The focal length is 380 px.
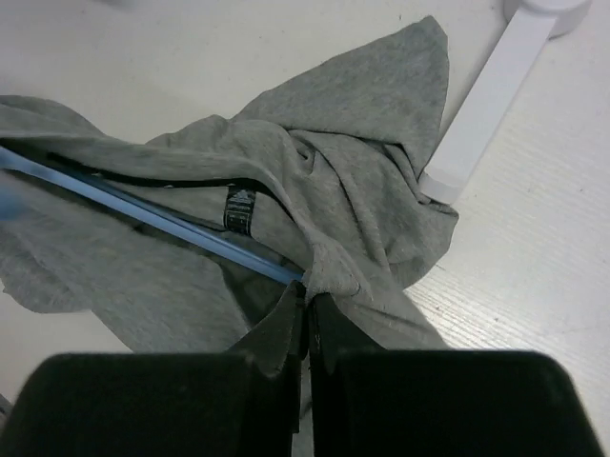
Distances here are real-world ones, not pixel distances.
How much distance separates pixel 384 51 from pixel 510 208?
15.6 cm

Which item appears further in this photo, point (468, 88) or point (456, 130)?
point (468, 88)

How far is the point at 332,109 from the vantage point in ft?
0.891

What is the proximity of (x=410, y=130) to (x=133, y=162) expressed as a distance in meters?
0.180

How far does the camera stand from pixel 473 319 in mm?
256

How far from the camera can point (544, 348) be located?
0.806 feet

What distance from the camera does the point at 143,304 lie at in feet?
0.728

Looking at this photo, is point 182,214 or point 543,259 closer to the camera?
point 182,214

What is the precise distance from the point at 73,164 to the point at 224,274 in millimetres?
107

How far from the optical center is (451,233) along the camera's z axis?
262 mm

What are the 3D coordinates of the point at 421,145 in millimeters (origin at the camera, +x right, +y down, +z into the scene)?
(79, -60, 262)

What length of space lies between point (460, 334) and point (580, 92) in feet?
0.653

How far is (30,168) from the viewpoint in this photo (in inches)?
7.51

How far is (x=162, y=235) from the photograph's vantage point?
22.2 centimetres

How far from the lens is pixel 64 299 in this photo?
28.2cm

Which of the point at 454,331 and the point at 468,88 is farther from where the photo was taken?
the point at 468,88

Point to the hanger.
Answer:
(162, 217)

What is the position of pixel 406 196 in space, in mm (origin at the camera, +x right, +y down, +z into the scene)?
(65, -23, 250)
